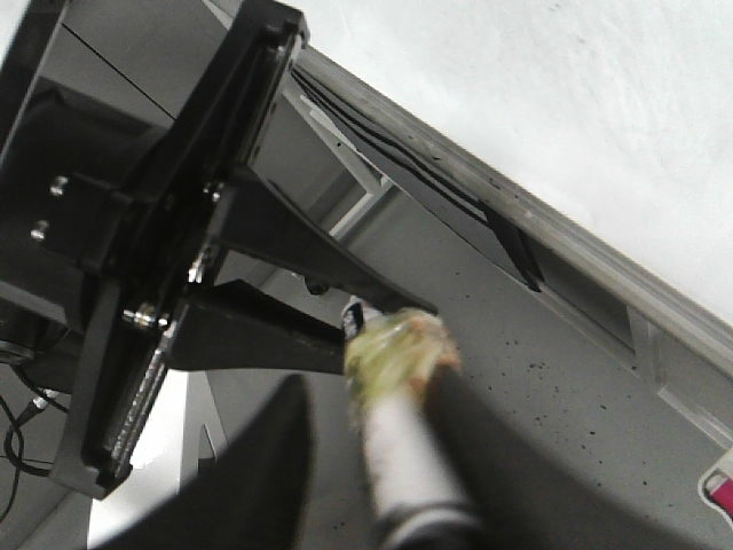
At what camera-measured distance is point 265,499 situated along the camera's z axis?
0.071 meters

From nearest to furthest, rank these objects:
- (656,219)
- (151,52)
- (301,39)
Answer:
1. (301,39)
2. (656,219)
3. (151,52)

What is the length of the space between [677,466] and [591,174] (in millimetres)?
867

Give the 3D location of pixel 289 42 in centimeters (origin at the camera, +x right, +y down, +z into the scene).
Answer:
(-2.7, -7.2, 18.5)

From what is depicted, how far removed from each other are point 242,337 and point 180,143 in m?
0.060

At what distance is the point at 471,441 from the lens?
0.276 ft

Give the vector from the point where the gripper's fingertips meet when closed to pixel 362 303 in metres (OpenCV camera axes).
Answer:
(-0.003, -0.019, 0.055)

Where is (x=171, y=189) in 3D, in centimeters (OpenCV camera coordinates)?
(-5.6, -2.1, 15.8)

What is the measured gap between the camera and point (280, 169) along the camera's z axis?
4.028 ft

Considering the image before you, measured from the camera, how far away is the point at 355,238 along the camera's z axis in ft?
4.682

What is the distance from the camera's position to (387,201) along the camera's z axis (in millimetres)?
1409

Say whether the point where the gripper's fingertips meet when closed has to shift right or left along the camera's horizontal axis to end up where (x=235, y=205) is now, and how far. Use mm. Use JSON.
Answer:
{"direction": "left", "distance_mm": 40}

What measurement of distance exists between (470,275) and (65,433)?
112.7cm

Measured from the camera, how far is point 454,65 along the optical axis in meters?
0.306

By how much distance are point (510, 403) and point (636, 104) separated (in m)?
0.947

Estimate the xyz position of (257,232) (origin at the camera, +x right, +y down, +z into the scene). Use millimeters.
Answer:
(-33, -9, 165)

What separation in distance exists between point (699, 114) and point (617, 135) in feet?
0.112

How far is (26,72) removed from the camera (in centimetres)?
15.0

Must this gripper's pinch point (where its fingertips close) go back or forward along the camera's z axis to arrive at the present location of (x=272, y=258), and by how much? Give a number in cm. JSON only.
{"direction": "forward", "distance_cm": 4.7}

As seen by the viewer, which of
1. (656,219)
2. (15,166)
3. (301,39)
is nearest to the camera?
(15,166)

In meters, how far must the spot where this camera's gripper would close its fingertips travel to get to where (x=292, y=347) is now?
0.065

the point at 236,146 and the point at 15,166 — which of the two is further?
the point at 236,146

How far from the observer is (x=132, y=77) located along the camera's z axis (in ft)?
3.081

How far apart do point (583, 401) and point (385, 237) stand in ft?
1.951

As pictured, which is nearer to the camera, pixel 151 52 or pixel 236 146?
pixel 236 146

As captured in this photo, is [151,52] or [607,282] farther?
[151,52]

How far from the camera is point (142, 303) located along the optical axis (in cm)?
16.1
